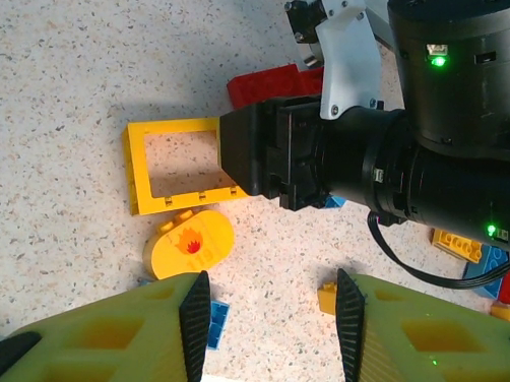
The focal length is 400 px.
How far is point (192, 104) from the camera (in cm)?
32.8
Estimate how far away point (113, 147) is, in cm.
29.4
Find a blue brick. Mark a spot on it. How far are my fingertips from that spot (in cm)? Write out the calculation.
Where the fingertips would meet: pixel (273, 293), depth ≈ 9.3 cm
Blue brick: pixel (219, 308), depth ≈ 29.3 cm
Ahead = object depth - fingertip depth = 29.3 - 9.3 = 20.0 cm
Right of the fingertips ≈ -3.7 cm
Down from the fingertips ≈ 8.5 cm
Straight-line distance = √(ahead² + right² + down²) = √(20.0² + (-3.7)² + 8.5²) = 22.0 cm
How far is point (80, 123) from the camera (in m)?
0.286
